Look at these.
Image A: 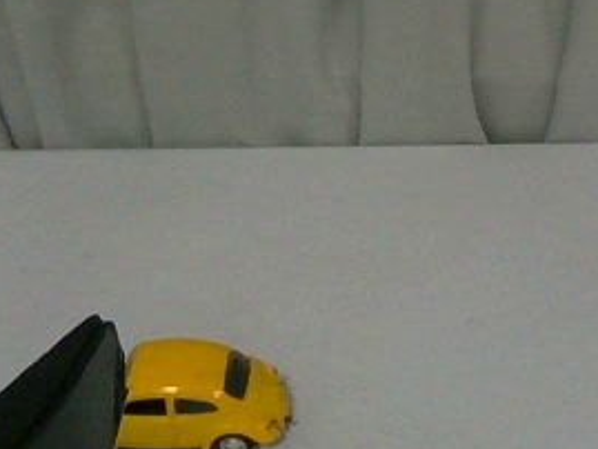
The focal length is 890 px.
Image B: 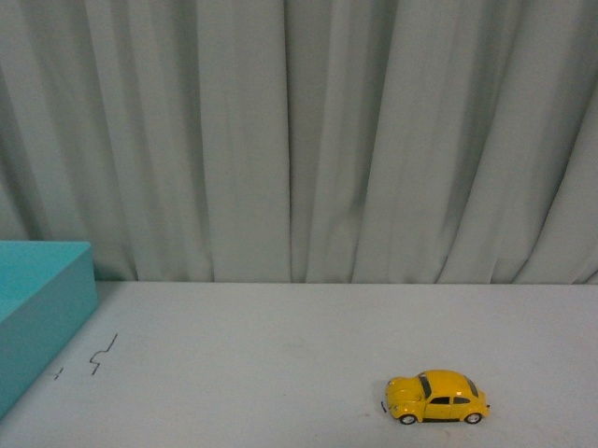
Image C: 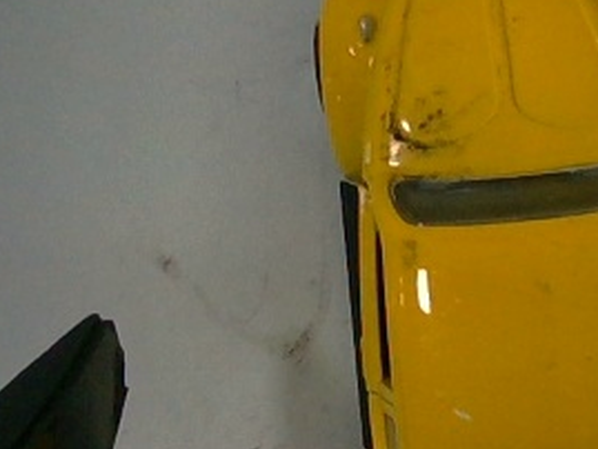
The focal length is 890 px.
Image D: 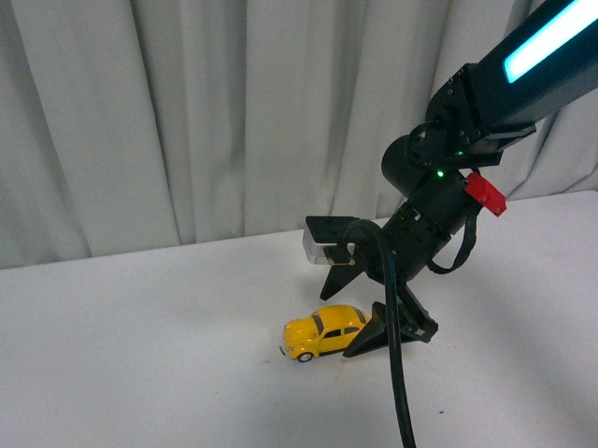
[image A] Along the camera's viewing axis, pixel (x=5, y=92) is 0.63 m out.
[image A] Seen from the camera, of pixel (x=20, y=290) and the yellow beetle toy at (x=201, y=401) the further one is pixel (x=20, y=290).
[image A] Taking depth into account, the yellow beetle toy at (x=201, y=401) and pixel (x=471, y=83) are 0.29 m apart.
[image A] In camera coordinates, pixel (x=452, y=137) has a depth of 0.61 m.
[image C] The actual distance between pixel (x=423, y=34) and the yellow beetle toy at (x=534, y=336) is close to 0.04 m.
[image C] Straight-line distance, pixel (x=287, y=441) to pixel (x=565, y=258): 0.06 m.
